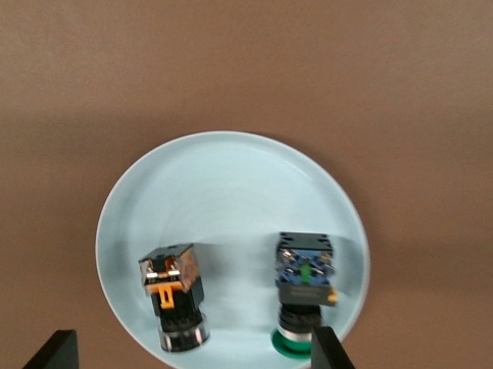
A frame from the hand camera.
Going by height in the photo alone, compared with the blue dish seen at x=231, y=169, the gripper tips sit lower.
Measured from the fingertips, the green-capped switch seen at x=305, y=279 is 10.5 centimeters away.
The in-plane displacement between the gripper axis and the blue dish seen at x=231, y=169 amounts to 1.6 centimeters right and 6.5 centimeters up.
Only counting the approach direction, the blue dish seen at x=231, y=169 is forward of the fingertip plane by 10.7 centimeters.
